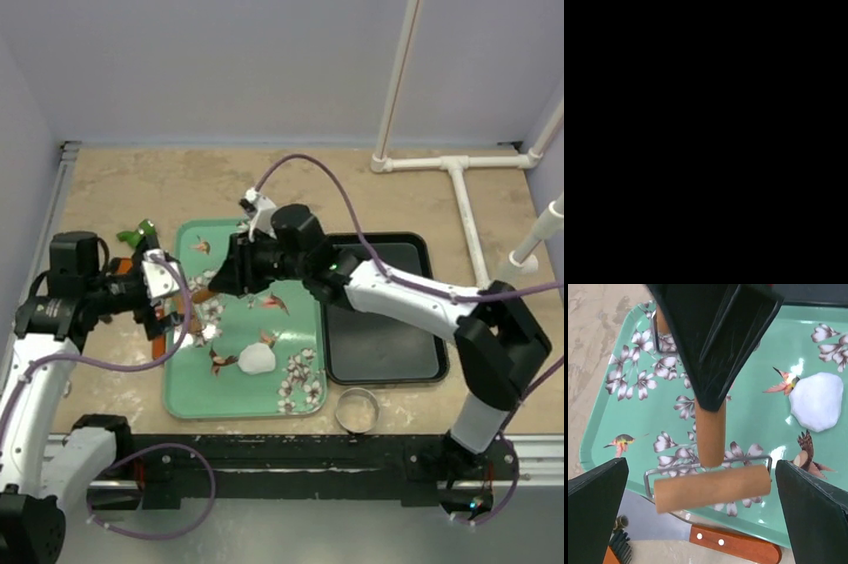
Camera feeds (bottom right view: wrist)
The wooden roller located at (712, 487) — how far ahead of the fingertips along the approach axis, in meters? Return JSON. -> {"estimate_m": 0.022}
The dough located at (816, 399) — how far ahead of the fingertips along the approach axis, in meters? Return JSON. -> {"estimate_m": 0.142}
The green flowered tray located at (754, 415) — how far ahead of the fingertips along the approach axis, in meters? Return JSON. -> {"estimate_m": 0.158}
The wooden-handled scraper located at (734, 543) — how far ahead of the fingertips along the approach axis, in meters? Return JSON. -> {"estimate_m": 0.014}
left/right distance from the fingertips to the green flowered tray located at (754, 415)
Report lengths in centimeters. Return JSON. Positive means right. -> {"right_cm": 6.5}
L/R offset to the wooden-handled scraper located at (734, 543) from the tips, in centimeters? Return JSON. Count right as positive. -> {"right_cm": 3.2}
